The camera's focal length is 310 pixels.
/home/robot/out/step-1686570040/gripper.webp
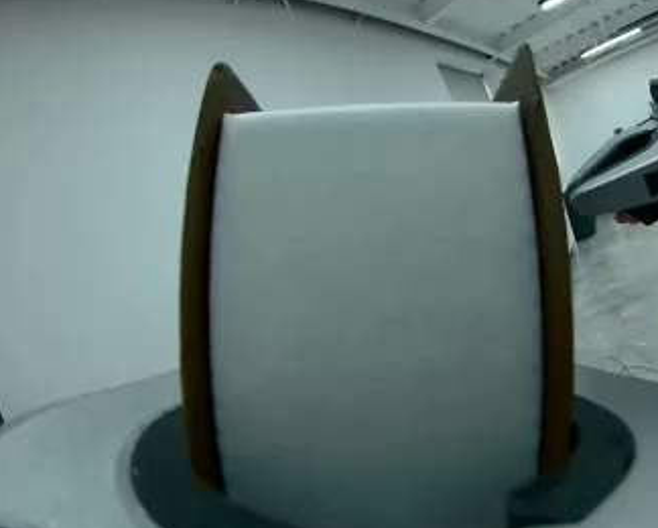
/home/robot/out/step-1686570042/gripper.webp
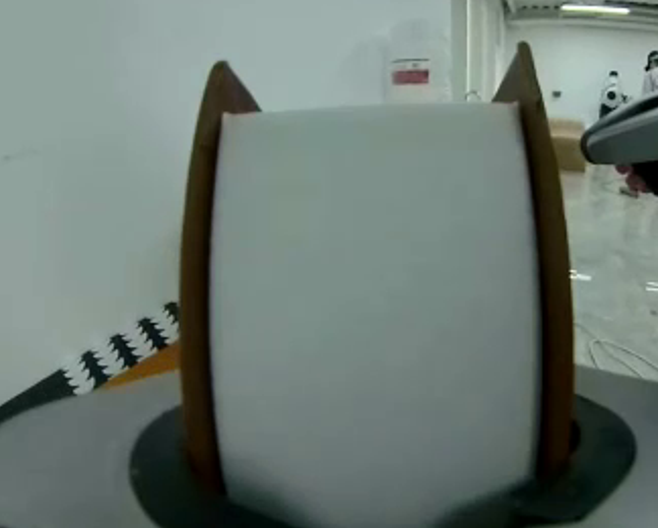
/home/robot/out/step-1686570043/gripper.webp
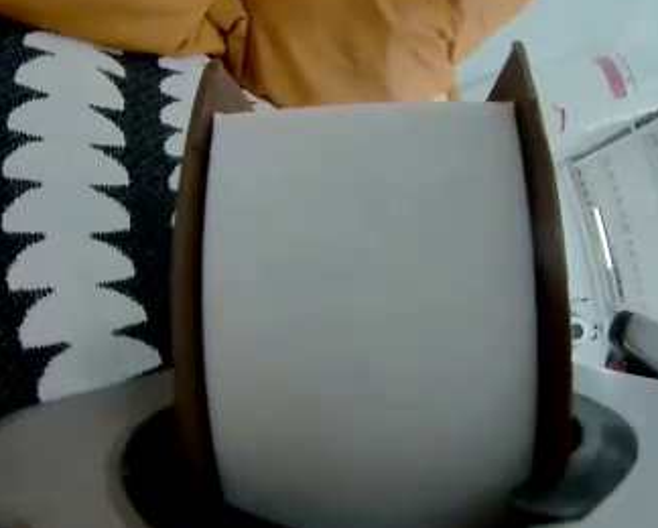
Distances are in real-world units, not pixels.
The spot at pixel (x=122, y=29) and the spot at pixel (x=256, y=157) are 4in apart.
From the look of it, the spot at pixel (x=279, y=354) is 3in from the camera.
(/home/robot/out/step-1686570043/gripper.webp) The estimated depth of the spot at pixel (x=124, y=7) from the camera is 4in.
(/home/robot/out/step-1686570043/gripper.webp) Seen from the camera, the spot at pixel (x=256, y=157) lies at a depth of 3in.
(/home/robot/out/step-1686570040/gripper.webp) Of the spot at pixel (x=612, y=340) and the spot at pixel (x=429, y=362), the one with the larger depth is the spot at pixel (x=612, y=340).
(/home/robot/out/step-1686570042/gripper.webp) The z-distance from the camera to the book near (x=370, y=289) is 3in.
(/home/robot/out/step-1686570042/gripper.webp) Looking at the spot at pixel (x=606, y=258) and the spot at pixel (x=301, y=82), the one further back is the spot at pixel (x=606, y=258).
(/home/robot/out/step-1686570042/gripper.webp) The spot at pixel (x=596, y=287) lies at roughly 53in from the camera.
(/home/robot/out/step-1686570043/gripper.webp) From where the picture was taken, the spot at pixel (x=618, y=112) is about 26in away.
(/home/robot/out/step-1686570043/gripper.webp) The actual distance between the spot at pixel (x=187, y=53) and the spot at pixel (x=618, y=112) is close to 49in.
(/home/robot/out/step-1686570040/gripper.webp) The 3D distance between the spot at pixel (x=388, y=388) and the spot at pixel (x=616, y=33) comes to 244in.
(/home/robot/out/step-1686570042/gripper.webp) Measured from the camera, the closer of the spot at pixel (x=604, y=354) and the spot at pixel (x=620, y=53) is the spot at pixel (x=604, y=354).
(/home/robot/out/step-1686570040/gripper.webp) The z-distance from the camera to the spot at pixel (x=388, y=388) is 3in.
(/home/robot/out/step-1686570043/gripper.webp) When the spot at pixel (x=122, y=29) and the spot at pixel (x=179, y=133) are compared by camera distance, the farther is the spot at pixel (x=179, y=133).
